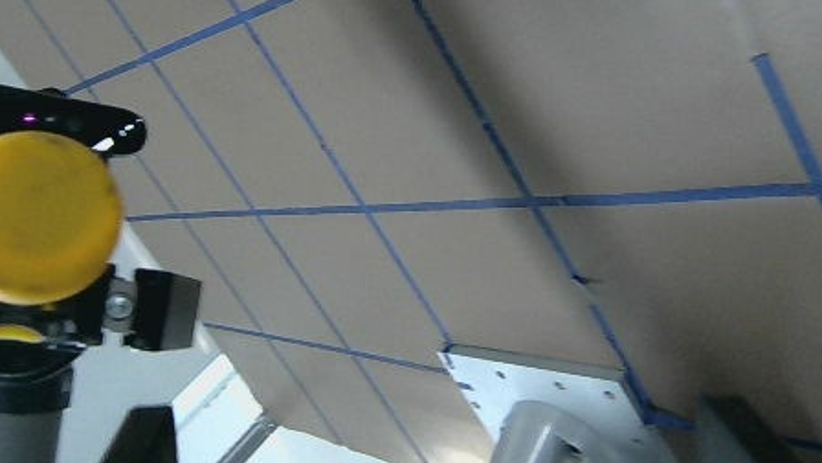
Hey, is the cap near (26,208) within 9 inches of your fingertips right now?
yes

